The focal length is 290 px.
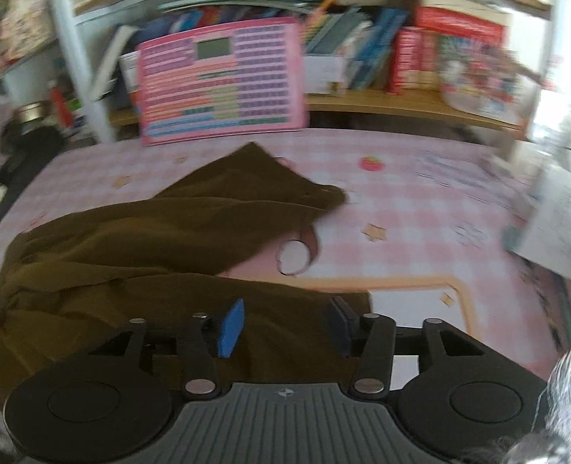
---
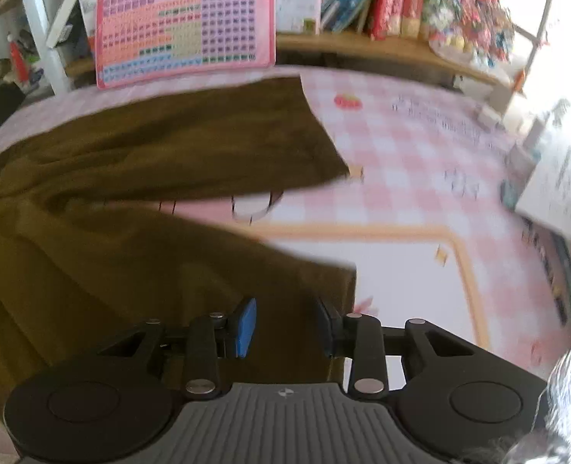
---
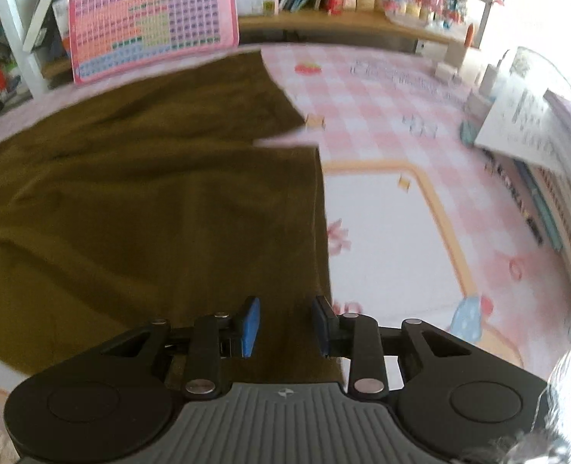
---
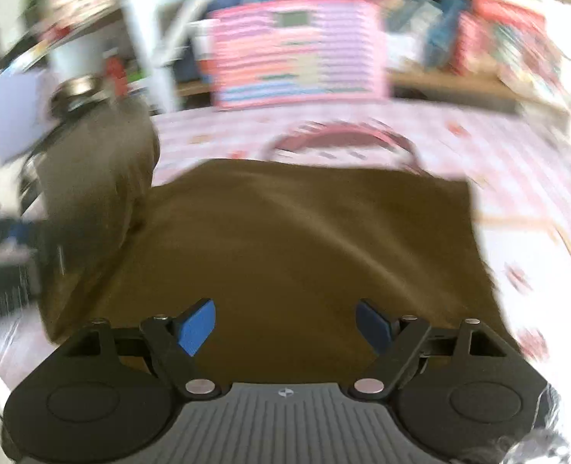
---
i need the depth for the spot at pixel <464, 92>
Around 43.0 centimetres.
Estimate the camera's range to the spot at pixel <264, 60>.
45.3 centimetres from the camera.
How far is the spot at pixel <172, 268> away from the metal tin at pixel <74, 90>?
It's about 71.0 centimetres.
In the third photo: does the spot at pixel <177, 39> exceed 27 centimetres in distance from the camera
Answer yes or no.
Yes
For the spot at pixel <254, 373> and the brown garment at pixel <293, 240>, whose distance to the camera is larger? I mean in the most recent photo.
The brown garment at pixel <293, 240> is further.
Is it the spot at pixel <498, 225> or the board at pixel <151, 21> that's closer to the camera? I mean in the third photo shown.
The spot at pixel <498, 225>, by the look of it.
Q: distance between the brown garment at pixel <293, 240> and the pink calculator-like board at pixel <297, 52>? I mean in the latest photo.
39.6 centimetres or so.
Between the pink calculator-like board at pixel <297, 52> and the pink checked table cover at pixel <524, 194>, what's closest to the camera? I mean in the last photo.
The pink checked table cover is in front.
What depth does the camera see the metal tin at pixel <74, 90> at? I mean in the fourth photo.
About 54.7 centimetres.
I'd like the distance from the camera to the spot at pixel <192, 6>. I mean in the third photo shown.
Estimated at 34.6 centimetres.
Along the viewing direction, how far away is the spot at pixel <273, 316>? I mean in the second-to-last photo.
Around 16.3 centimetres.
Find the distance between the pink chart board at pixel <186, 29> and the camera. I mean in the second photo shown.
Estimated at 34.8 centimetres.
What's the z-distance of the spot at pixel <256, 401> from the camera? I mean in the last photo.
Around 5.2 centimetres.
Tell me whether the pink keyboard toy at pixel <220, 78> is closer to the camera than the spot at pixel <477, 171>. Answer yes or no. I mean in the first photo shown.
No
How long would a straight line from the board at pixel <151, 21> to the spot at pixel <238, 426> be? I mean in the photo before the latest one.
They're about 53.7 centimetres apart.
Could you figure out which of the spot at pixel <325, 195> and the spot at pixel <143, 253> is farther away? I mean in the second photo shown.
The spot at pixel <325, 195> is further away.
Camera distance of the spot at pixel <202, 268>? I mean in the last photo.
That's 21.3 centimetres.
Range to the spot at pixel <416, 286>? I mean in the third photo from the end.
It's roughly 19.0 centimetres from the lens.
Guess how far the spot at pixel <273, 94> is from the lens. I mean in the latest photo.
About 47.3 centimetres from the camera.
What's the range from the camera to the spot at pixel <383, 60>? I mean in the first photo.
45.8 centimetres, roughly.
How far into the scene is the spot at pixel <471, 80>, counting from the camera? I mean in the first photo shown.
The spot at pixel <471, 80> sits about 40.1 centimetres away.
